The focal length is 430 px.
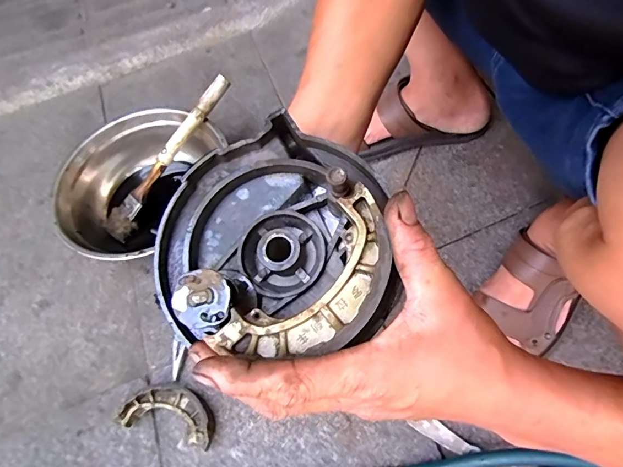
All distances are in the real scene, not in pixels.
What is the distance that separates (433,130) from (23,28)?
86.8cm

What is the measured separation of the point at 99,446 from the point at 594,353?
590 mm

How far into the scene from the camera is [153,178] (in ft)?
2.149

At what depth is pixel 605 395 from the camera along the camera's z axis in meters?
0.211

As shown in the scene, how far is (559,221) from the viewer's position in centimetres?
42.9

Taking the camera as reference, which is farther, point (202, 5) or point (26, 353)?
point (202, 5)

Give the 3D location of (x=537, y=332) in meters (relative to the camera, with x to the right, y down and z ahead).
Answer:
(0.249, 0.109, 0.456)

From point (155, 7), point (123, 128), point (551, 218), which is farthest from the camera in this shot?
point (155, 7)

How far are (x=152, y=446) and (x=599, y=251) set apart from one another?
0.525 meters

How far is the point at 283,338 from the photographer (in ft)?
0.765

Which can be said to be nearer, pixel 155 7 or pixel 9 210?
pixel 9 210

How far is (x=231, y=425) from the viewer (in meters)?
0.524

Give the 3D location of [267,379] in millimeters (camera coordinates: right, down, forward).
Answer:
(-20, 67, 202)

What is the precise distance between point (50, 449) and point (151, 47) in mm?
673

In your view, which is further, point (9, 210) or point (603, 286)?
point (9, 210)

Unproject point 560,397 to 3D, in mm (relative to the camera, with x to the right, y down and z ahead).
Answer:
(127, 84, 211)

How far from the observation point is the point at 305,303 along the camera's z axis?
27.0 centimetres

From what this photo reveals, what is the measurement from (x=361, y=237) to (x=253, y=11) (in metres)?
0.764

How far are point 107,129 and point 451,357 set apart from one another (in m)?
0.641

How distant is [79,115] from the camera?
0.804 meters

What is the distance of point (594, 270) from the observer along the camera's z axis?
0.590 ft

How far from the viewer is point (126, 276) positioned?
639mm

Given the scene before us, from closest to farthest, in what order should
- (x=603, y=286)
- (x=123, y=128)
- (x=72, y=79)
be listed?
1. (x=603, y=286)
2. (x=123, y=128)
3. (x=72, y=79)
